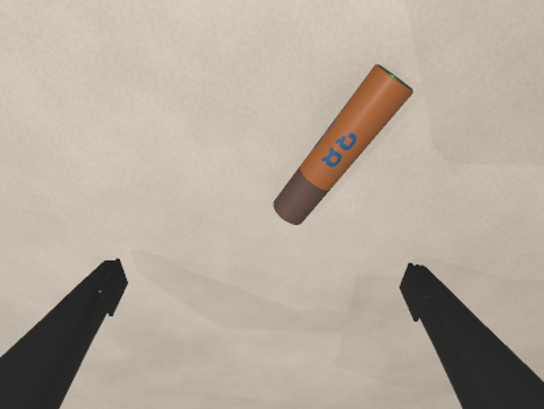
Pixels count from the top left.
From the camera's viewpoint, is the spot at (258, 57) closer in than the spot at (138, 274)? yes
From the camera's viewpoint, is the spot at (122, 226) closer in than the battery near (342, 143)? no
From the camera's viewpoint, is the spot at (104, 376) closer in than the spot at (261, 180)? no
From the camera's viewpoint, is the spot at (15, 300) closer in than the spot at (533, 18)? no
